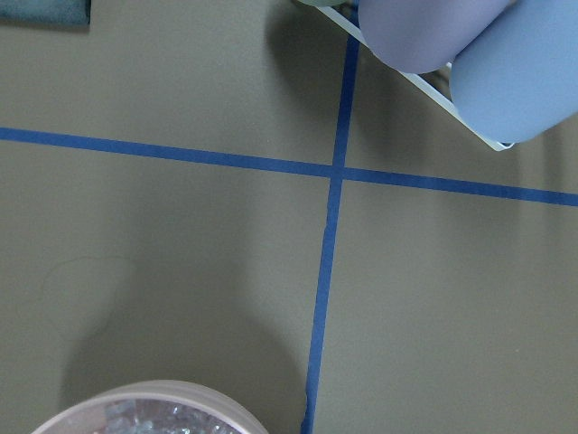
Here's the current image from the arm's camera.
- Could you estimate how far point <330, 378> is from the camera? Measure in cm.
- About 34.3 cm
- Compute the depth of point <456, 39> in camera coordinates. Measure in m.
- About 0.239 m
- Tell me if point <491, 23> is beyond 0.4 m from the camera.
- No
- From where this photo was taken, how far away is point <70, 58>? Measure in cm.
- About 34.1 cm
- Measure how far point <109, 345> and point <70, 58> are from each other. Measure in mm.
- About 238 mm
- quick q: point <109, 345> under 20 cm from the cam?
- No
